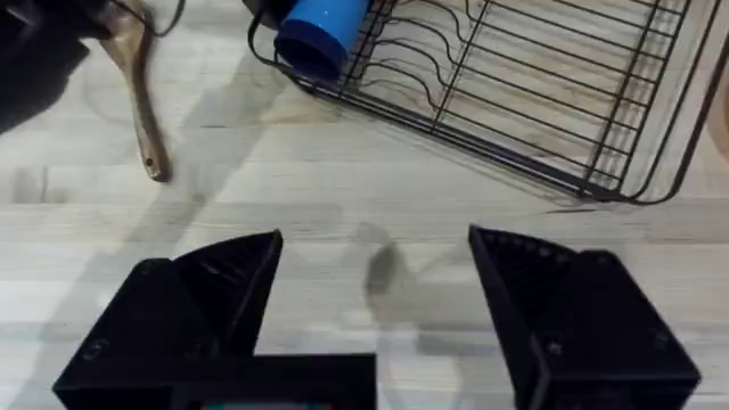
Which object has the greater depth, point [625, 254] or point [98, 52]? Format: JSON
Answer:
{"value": "point [98, 52]"}
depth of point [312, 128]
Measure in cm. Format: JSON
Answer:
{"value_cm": 47.9}
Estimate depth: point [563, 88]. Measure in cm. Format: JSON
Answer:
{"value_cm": 45.2}
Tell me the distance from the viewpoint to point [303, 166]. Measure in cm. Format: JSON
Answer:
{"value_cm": 47.3}
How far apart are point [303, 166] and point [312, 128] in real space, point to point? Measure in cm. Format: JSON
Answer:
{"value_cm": 4.7}
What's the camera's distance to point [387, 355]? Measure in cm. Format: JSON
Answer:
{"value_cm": 42.9}
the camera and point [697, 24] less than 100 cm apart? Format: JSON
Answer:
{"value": true}
